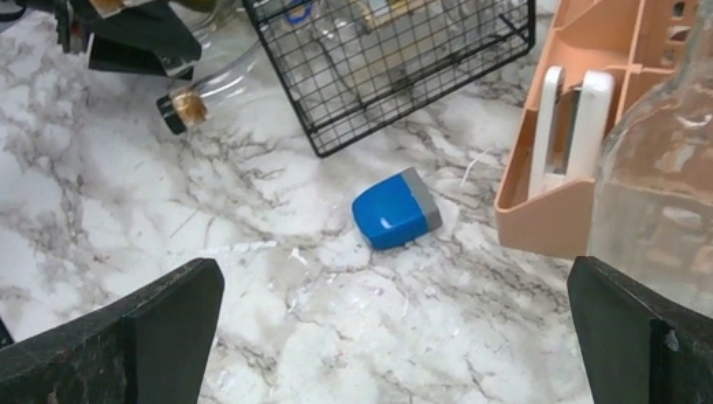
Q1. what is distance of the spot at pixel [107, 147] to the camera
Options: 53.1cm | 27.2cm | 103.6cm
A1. 53.1cm

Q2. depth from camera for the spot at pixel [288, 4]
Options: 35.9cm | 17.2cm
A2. 35.9cm

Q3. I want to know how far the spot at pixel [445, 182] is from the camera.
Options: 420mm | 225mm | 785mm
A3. 420mm

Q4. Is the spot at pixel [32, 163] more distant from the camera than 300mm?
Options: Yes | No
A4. Yes

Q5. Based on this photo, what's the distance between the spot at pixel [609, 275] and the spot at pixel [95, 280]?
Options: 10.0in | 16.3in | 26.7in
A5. 16.3in

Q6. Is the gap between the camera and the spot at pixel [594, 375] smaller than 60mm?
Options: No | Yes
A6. No

